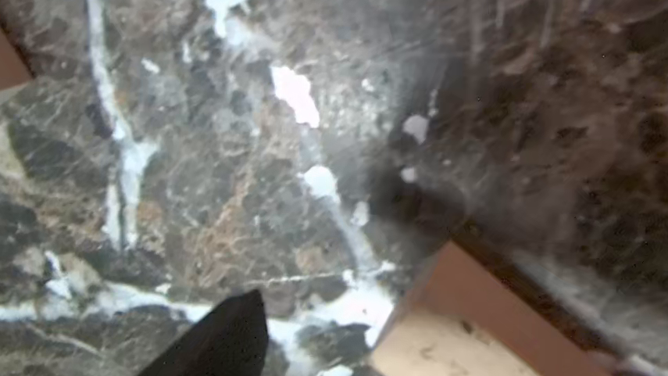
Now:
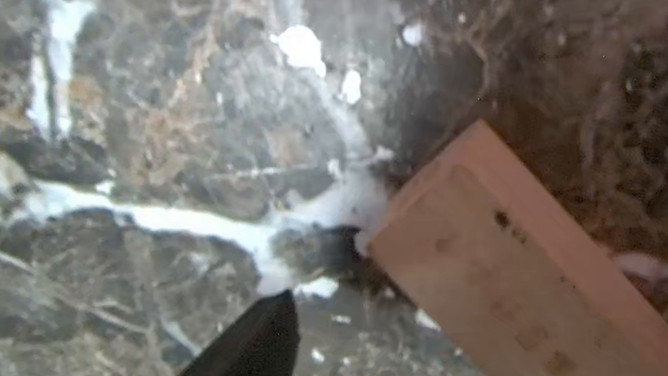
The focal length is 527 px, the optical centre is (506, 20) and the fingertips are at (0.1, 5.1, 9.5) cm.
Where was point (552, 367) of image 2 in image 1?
out of view
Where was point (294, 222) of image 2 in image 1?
[316, 320]
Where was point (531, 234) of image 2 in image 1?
[494, 337]
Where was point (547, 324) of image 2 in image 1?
out of view
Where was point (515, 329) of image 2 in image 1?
out of view
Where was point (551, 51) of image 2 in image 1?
[518, 189]
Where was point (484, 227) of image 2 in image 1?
[456, 332]
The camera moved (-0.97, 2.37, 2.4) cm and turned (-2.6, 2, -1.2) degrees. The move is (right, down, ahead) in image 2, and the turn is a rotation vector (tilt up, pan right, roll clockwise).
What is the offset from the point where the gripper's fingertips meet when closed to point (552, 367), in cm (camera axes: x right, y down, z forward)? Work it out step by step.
Same point in image 1: out of view, so can't triangulate
Estimated depth ≈ 8.9 cm
Right of the camera ≈ 0.8 cm
Down from the camera ≈ 5.4 cm
Offset = (right, down, depth) − fingertips = (0.8, 5.4, 8.9) − (0.1, 5.1, 9.5) = (0.7, 0.3, -0.6) cm
Is that point where the fingertips would close? yes
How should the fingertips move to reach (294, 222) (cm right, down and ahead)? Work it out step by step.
Same point in image 1: (316, 320)
Lens distortion: small, but non-square pixels can throw off triangulation
Estimated depth ≈ 10.7 cm
Right of the camera ≈ -4.3 cm
Down from the camera ≈ 3.8 cm
Offset = (right, down, depth) − fingertips = (-4.3, 3.8, 10.7) − (0.1, 5.1, 9.5) = (-4.4, -1.3, 1.2) cm
Is that point where the fingertips would close? no
